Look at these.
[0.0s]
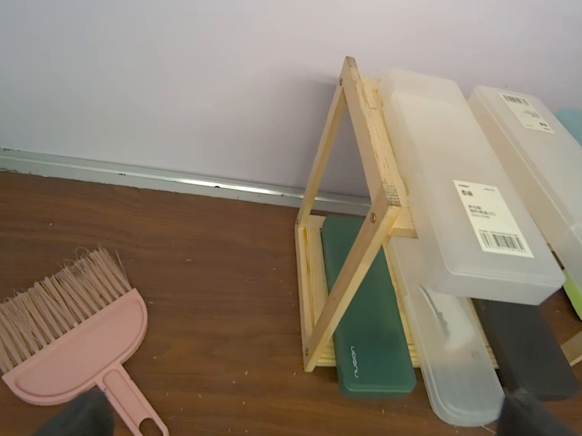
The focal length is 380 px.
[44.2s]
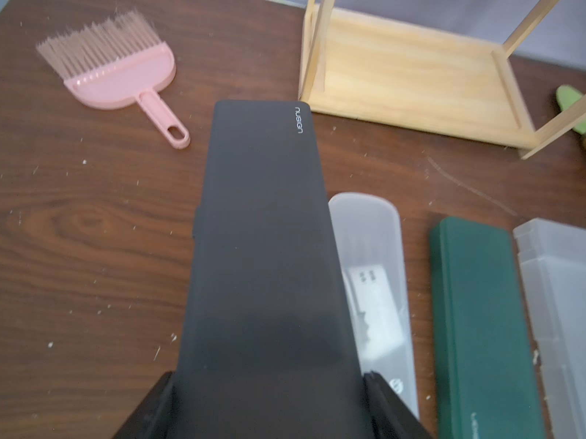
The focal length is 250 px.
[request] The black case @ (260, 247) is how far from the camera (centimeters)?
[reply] around 10.7 cm
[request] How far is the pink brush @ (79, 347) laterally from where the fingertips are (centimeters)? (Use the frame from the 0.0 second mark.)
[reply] left: 20.8 cm
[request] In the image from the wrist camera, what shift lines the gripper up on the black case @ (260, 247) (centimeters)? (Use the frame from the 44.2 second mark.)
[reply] left: 0.7 cm / up: 3.5 cm
